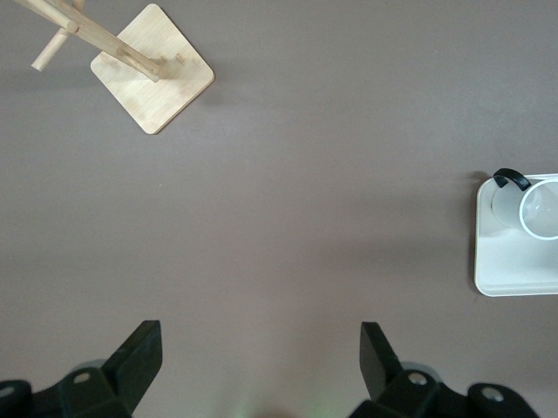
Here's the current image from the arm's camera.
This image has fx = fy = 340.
[request] How far back from the lens is the cup at pixel 540,210, in cm?
[reply] 60.1 cm
[request] Could you estimate how far the tray at pixel 510,266 is from the camera, in cm?
[reply] 61.8 cm
[request] Where along the depth axis is the spot at pixel 193,360, counting from the camera, in cm?
[reply] 67.5 cm
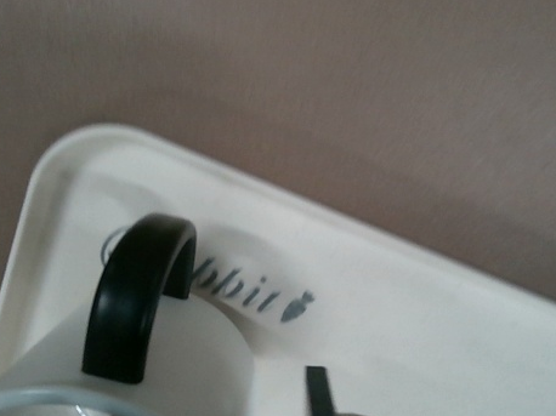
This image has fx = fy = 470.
[request] How far back from the lens is the cup at pixel 152,409, in cm?
[reply] 10.7 cm
[request] Could you estimate how far the tray at pixel 516,360 is from the camera, in cm?
[reply] 19.1 cm
[request] Where along the depth axis is the spot at pixel 285,311, counting from the camera, in cm?
[reply] 19.0 cm
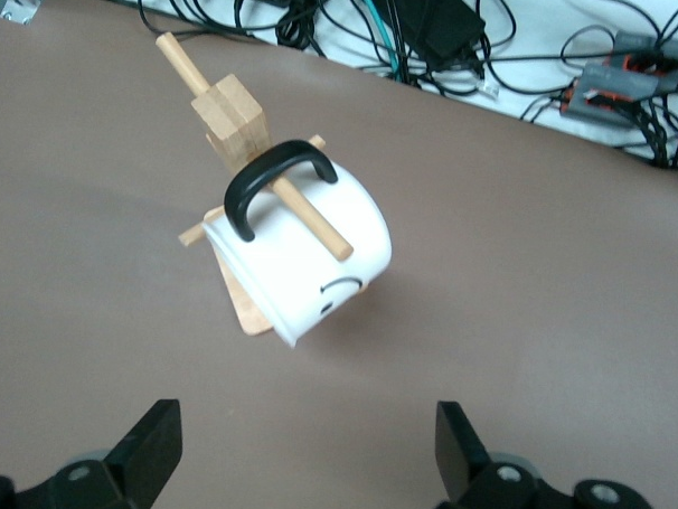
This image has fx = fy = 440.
[request] How far back from the lens is the cup at pixel 311,262, in cm?
[reply] 23.7 cm
[request] Could you estimate how far the spot at pixel 404,382 is from the camera, in cm?
[reply] 51.2 cm
[request] Where along the depth axis is the spot at pixel 280,109, counting from the camera, in cm?
[reply] 57.5 cm
